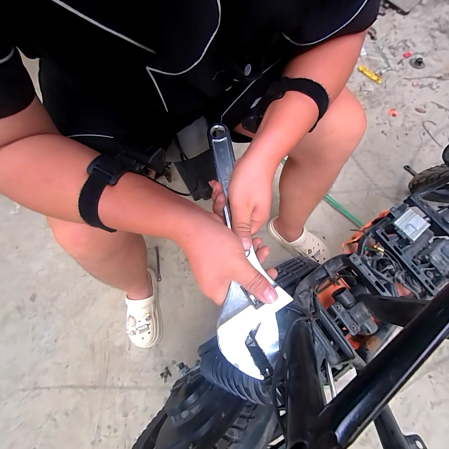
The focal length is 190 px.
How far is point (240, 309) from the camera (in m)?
0.26
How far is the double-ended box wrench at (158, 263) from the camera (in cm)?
76.6
